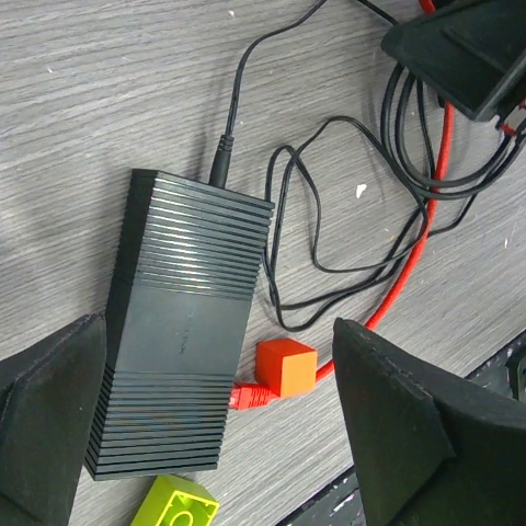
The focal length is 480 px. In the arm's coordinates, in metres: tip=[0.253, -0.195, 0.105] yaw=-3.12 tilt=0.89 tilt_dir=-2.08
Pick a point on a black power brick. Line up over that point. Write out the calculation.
Black power brick: at (184, 318)
Going straight down, the gripper lands at: (139, 289)
Error right in the picture ≈ 0.022 m
Error up in the picture ≈ -0.015 m
Picture right, in the arm's axes = (cos(yaw), sin(yaw)) = (cos(-3.12), sin(-3.12)) = (-1.000, -0.022)
Picture up, in the arm's axes = (-sin(yaw), cos(yaw)) = (0.022, -1.000)
Move = error right × picture right + error up × picture up = 0.022 × (-1.000, -0.022) + (-0.015) × (0.022, -1.000) = (-0.022, 0.015) m
Target = tip + move = (0.253, -0.195) + (-0.022, 0.015) = (0.231, -0.180) m
Distance to move = √((-0.022)² + 0.015²) = 0.027 m
Lined up before the move (within 0.02 m)? 0.027 ≥ 0.02, so no
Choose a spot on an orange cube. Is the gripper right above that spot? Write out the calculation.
Orange cube: at (286, 366)
Going straight down, the gripper lands at: (139, 289)
Error right in the picture ≈ 0.084 m
Error up in the picture ≈ -0.052 m
Picture right, in the arm's axes = (cos(yaw), sin(yaw)) = (cos(-3.12), sin(-3.12)) = (-1.000, -0.022)
Picture up, in the arm's axes = (-sin(yaw), cos(yaw)) = (0.022, -1.000)
Move = error right × picture right + error up × picture up = 0.084 × (-1.000, -0.022) + (-0.052) × (0.022, -1.000) = (-0.085, 0.050) m
Target = tip + move = (0.253, -0.195) + (-0.085, 0.050) = (0.168, -0.145) m
Distance to move = √((-0.085)² + 0.050²) = 0.099 m
Lined up (within 0.02 m)? 0.099 ≥ 0.02, so no
